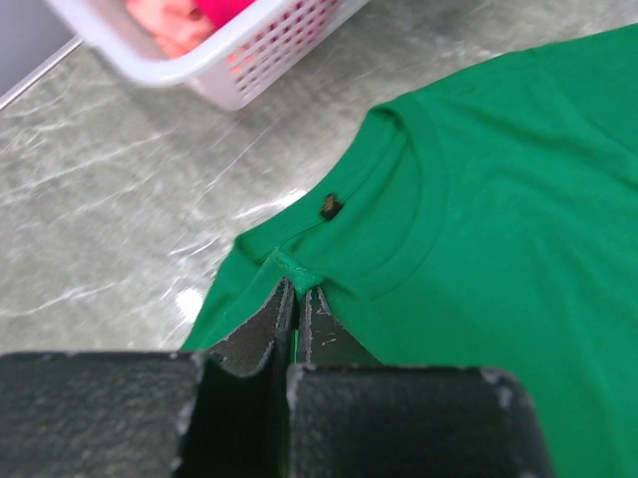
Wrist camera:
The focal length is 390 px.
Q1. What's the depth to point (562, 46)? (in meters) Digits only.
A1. 0.284

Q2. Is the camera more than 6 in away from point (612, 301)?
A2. Yes.

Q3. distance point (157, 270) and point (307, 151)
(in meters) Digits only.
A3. 0.145

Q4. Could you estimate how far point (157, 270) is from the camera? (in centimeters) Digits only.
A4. 29.3

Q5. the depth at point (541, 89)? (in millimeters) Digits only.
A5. 277

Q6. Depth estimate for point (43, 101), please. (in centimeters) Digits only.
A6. 33.9

